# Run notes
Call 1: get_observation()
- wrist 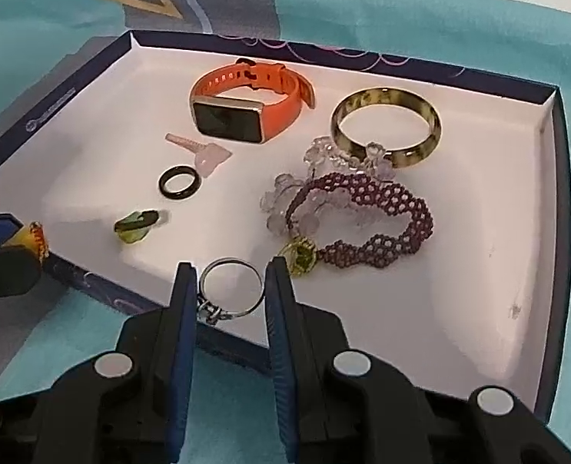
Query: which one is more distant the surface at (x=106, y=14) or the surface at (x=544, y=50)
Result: the surface at (x=106, y=14)
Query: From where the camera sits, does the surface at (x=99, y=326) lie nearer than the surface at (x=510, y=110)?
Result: yes
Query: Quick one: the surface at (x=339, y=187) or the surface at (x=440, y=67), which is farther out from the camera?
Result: the surface at (x=440, y=67)
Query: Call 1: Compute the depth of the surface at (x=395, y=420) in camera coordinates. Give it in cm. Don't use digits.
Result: seven centimetres
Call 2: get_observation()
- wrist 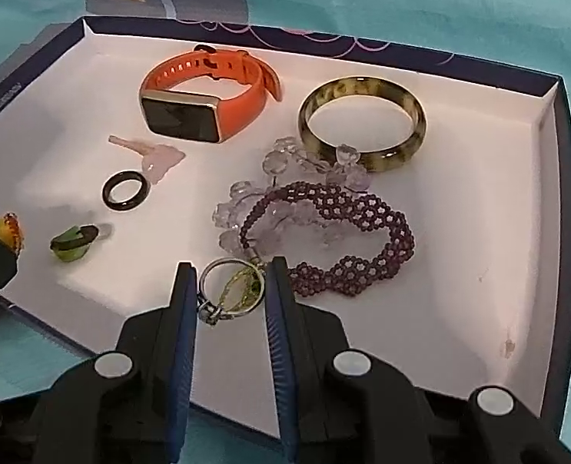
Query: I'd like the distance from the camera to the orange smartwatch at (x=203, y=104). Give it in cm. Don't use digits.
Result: twenty-one centimetres
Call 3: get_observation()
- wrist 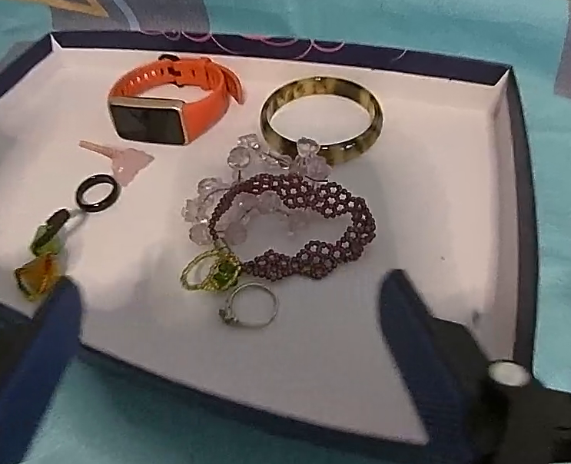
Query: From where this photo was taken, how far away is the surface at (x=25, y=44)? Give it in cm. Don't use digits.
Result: thirty-three centimetres
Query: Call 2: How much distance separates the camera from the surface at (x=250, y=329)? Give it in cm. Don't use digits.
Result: seventeen centimetres
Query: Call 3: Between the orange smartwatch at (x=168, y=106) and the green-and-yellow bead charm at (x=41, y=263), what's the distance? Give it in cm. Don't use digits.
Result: ten centimetres
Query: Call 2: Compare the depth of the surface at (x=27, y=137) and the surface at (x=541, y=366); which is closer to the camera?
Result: the surface at (x=541, y=366)
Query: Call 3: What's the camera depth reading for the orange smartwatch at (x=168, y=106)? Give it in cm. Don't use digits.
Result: twenty-one centimetres
